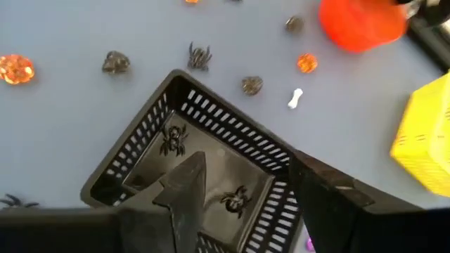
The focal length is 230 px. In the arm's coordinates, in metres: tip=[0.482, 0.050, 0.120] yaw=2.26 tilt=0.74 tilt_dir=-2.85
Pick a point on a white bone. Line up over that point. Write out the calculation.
White bone: at (295, 97)
Going straight down, the gripper lands at: (191, 181)
Offset right in the image ≈ 0.120 m
Offset up in the image ≈ 0.102 m
Image right, in the arm's axes = (cos(yaw), sin(yaw)) = (cos(2.26), sin(2.26)) = (-0.636, 0.772)
Image up, in the arm's axes = (-sin(yaw), cos(yaw)) = (-0.772, -0.636)
Move = offset right · image right + offset up · image up = 0.120 · (-0.636, 0.772) + 0.102 · (-0.772, -0.636) = (-0.155, 0.028) m
New position = tip + move = (0.482, 0.050) + (-0.155, 0.028) = (0.327, 0.078) m
Length of the move = √((-0.155)² + 0.028²) = 0.158 m
Lined up already (within 0.02 m)? 0.158 ≥ 0.02, so no
